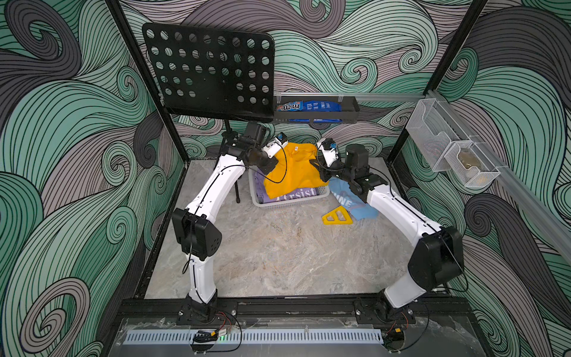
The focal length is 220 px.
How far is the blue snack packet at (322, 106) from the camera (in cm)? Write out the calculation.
Opposite edges: (303, 106), (341, 106)
Real size ≈ 16.6 cm
Size in the image = 341 - 303 = 38 px
Distance = focal length · real size / size in the image = 220 · 16.6 / 38 = 96.1 cm
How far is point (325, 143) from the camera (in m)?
0.678
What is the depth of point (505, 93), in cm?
64.5
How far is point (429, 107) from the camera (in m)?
0.921
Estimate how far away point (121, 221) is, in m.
0.764
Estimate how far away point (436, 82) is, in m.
0.915
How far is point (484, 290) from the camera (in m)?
0.719
